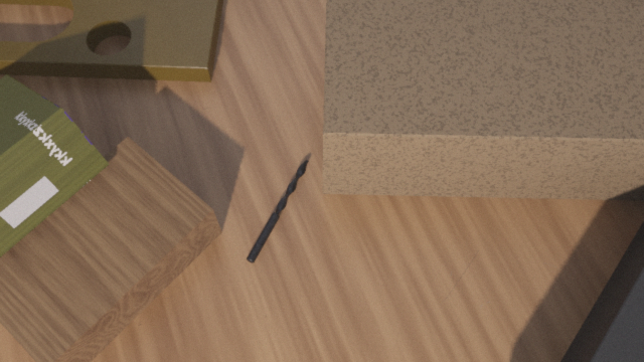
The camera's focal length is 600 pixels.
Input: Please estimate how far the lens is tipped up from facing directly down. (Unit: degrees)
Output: Around 27°.
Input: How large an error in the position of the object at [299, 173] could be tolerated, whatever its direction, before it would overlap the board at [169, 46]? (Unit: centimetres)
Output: Around 7.5 centimeters.
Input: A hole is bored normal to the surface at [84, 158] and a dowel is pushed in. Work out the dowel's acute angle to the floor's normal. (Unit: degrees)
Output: Around 63°.
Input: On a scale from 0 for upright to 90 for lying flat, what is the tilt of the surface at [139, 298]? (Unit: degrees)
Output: Around 0°.
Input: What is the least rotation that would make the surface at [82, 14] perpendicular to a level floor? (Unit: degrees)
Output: Around 90°.
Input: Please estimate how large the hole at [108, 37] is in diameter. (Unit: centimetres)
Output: Around 2.5 centimeters.
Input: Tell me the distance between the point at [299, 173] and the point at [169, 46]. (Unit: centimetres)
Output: Around 10.5 centimeters.
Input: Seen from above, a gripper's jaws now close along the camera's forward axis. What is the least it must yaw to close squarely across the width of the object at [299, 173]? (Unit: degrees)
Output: Around 64°.
